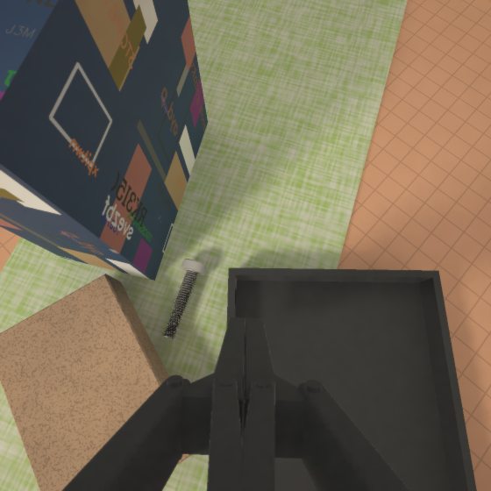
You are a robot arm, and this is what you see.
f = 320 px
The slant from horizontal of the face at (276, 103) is 0°.
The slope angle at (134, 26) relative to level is 90°.
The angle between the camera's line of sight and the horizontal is 72°.
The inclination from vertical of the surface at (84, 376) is 90°.
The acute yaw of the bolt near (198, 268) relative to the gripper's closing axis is 75°.
